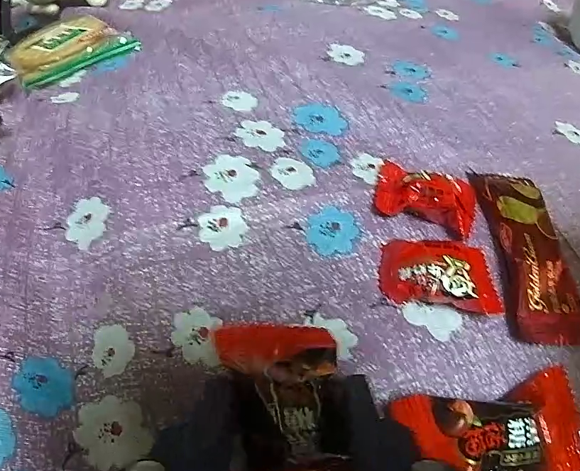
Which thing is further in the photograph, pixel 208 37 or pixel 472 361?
pixel 208 37

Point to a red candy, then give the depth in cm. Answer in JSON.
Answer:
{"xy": [423, 198], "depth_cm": 16.1}

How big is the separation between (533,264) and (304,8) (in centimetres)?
26.0

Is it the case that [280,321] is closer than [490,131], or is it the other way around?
[280,321]

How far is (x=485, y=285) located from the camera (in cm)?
13.9

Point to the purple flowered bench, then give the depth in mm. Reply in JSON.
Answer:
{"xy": [166, 45], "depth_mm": 264}

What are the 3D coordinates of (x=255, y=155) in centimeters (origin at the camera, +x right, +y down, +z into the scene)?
(-1.5, -3.5, 18.9)

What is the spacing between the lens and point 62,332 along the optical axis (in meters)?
0.131

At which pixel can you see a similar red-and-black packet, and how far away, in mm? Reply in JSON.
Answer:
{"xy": [496, 442], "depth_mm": 101}

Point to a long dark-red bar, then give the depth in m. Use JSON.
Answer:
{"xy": [533, 259], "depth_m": 0.145}

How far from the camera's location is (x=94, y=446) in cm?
10.6

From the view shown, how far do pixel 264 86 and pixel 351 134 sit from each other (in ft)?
0.194

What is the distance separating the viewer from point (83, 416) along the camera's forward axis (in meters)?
0.112

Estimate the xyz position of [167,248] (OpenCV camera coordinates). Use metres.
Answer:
(-0.044, 0.004, 0.154)

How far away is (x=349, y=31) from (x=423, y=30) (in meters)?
0.059

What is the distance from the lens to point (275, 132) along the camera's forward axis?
20.0cm

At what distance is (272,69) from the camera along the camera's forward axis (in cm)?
23.9

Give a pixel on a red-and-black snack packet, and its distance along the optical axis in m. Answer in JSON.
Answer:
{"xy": [287, 378], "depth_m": 0.112}

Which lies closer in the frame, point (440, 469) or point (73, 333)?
point (440, 469)

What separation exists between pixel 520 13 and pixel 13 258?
1.449ft

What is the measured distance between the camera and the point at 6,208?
0.550 feet

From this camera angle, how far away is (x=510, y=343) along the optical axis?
0.133 meters
